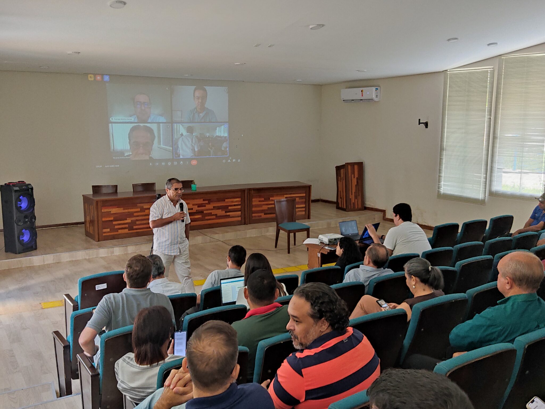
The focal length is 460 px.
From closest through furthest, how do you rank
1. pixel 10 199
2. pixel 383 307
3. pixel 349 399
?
1. pixel 349 399
2. pixel 383 307
3. pixel 10 199

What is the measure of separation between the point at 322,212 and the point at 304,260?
3.67 meters

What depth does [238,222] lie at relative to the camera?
31.9 ft

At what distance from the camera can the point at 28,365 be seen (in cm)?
411

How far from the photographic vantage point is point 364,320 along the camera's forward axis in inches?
93.4

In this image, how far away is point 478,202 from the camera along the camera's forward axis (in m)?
8.66

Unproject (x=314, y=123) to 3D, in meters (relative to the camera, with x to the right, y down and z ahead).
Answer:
(1.14, -2.17, 12.43)

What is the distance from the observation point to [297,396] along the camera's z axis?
5.94 ft

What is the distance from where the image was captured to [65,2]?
3.91 m

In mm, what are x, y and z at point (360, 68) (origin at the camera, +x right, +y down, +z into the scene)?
(1675, -2590, 8844)

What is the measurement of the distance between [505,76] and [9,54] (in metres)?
7.86

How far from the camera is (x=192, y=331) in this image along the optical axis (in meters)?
2.78

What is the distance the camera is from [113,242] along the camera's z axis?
26.7 feet

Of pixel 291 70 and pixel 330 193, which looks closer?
pixel 291 70

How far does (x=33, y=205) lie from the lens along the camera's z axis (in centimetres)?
754

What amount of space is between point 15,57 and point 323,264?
5.52m

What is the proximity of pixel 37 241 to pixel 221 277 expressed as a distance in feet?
18.7

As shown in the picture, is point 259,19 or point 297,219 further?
point 297,219

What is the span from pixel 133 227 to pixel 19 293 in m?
2.73

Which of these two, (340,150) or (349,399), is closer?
(349,399)

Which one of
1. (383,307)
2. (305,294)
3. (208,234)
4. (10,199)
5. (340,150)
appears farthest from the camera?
(340,150)

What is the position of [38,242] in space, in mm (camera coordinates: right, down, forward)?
(-4115, 675, 8133)

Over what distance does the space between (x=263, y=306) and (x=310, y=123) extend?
1017cm
